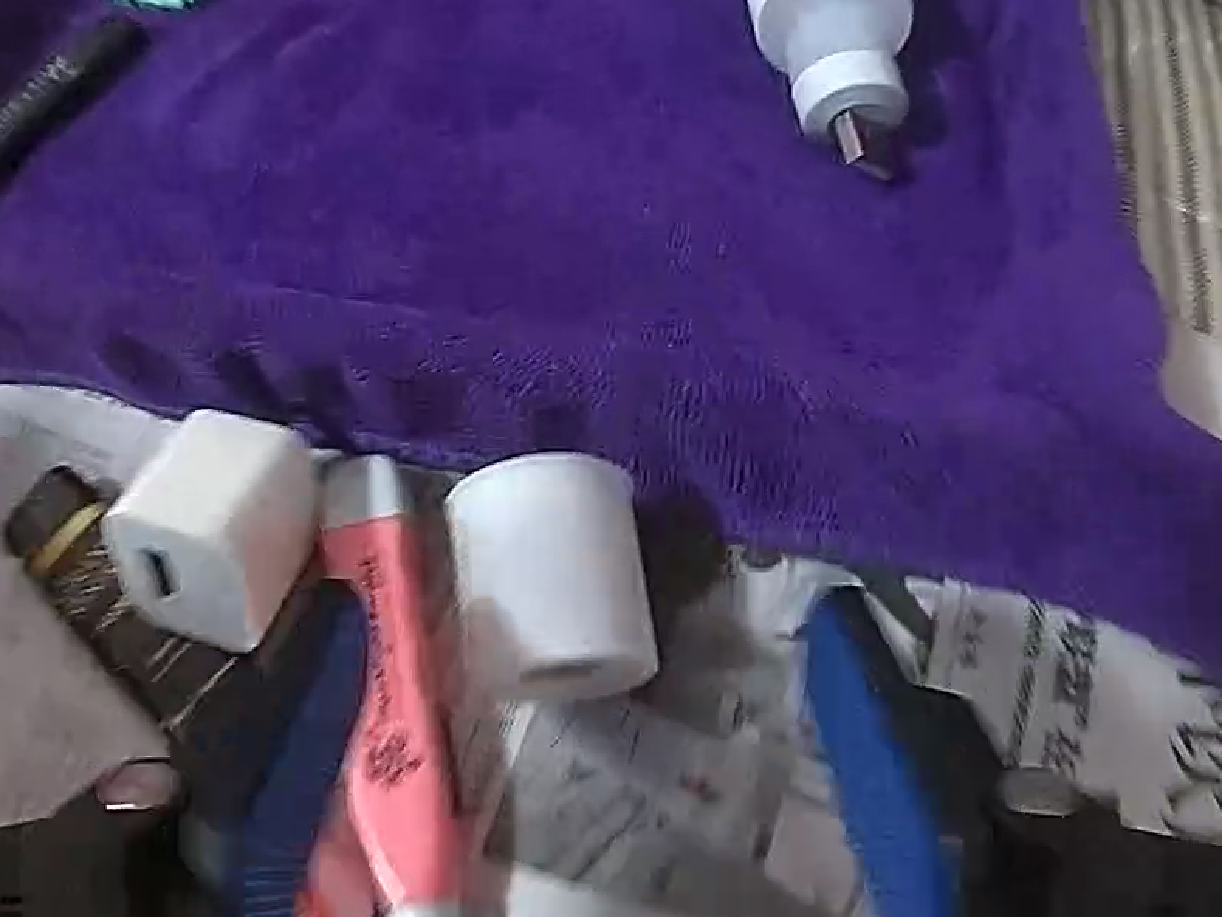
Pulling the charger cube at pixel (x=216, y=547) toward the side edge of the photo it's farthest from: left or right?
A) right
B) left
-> A) right
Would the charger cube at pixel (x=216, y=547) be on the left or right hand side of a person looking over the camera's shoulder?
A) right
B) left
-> B) left
